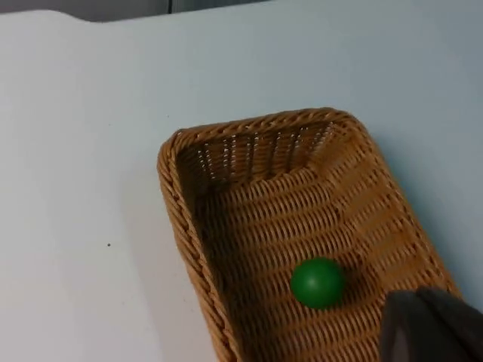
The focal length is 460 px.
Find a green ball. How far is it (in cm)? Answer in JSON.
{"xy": [318, 282], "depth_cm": 36.8}
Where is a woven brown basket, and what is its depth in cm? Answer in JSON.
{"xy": [269, 192], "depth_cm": 44.3}
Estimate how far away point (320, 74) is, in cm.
55.6
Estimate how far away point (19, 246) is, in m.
0.381
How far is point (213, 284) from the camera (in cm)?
32.3
